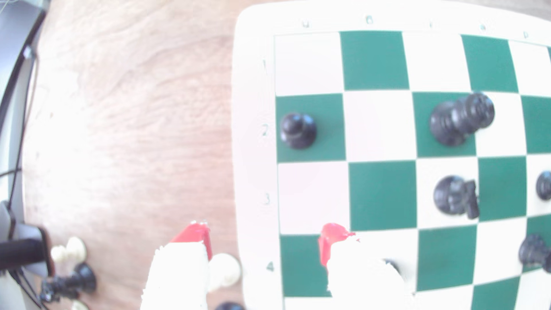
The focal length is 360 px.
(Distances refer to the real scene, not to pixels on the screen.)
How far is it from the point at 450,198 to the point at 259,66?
12.7 centimetres

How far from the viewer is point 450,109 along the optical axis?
0.540 feet

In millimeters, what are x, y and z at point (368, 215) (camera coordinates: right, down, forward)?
(41, 28, 182)

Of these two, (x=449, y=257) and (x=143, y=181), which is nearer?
(x=449, y=257)

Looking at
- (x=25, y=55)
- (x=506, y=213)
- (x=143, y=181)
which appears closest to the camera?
(x=506, y=213)

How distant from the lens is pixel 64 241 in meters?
0.216

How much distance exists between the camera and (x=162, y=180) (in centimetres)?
20.2

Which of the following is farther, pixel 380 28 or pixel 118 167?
pixel 118 167

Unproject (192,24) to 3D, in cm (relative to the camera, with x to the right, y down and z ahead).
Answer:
(-6.2, -8.9, 20.6)

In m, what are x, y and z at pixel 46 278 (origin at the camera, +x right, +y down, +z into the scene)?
(-0.214, 0.103, 0.218)

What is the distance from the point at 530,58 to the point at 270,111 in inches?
6.87

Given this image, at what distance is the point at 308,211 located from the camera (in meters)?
0.187

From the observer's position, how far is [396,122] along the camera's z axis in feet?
0.597

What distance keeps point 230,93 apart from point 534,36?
20.9cm

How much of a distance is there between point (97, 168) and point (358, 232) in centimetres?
17.5

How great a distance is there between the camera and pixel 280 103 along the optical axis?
0.193 m

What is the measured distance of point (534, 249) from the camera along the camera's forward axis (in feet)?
0.486

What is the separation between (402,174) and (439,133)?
30 millimetres

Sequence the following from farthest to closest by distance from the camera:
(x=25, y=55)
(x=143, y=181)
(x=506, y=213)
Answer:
(x=25, y=55)
(x=143, y=181)
(x=506, y=213)

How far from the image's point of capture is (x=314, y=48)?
0.191m

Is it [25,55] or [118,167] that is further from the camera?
[25,55]

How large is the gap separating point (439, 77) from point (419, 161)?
0.050 meters

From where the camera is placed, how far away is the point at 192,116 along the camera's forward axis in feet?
0.661
